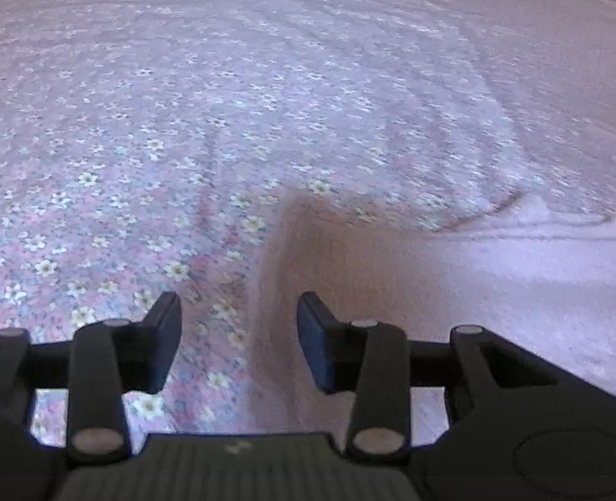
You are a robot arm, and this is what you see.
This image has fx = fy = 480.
camera range to the point at <255, 355>: 19 centimetres
line length the ribbed knit garment @ <523, 298> to the floral bedspread @ <103, 150>: 26 centimetres
depth reading for the ribbed knit garment @ <523, 298>: 22 centimetres
the point at <564, 183>–the point at <479, 58> distance: 20 centimetres
the point at <255, 355>–the point at <69, 63> distance: 33 centimetres
